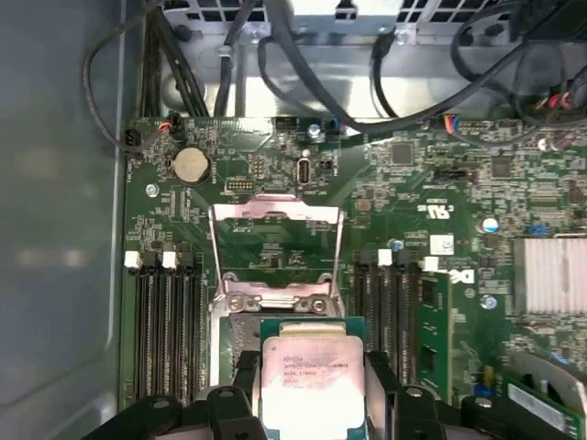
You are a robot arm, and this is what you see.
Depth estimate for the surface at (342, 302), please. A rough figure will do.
8 inches
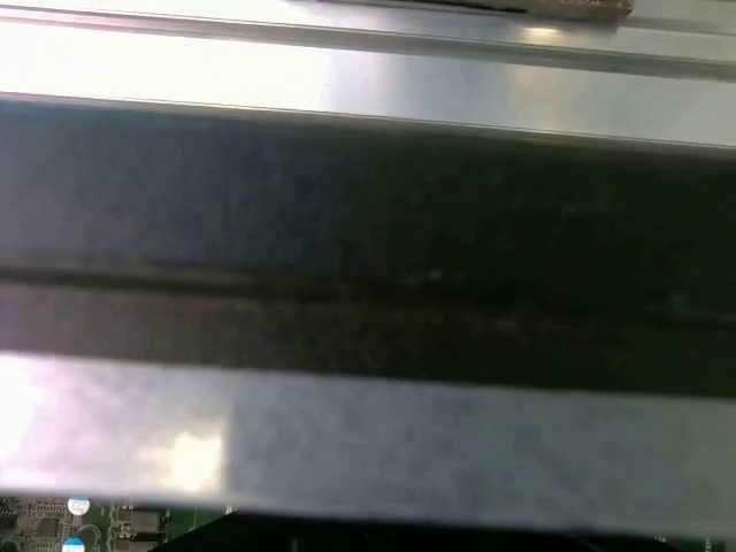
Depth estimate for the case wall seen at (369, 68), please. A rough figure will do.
8 inches
